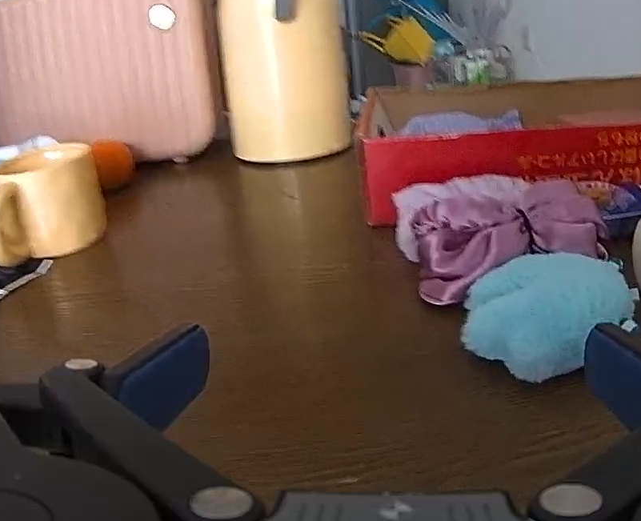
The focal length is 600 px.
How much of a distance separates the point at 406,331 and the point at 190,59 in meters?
0.463

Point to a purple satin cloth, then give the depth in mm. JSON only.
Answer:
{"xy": [499, 226], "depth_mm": 335}

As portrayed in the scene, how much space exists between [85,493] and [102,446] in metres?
0.013

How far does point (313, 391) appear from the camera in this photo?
29.0cm

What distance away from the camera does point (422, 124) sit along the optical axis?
1.898 ft

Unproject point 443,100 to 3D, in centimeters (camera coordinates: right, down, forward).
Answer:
(13.4, -17.5, 63.1)

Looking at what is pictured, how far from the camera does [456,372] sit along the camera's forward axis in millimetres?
287

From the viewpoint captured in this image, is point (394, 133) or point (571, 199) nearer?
point (571, 199)

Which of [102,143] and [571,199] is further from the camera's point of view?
[102,143]

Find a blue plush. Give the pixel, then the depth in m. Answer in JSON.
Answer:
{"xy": [547, 314], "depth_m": 0.264}

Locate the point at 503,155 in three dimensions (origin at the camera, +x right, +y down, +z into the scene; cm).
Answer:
(13.6, -7.7, 42.5)

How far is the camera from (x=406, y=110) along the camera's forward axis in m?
0.639

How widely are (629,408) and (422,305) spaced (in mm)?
242

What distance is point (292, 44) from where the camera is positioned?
60.5cm

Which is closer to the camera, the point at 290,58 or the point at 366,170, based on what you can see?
the point at 366,170

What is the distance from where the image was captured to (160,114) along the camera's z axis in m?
0.673

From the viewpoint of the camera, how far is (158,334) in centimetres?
35.6

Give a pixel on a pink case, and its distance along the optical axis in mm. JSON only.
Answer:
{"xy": [95, 58], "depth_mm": 636}

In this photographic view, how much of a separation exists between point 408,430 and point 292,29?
471 millimetres

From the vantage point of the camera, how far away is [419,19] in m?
2.710

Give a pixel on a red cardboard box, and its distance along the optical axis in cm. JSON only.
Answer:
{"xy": [555, 158], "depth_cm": 42.1}

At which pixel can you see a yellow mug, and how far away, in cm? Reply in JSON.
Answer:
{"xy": [43, 206], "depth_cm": 45.9}

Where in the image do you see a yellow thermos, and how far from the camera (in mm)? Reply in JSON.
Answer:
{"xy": [283, 70], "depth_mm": 616}
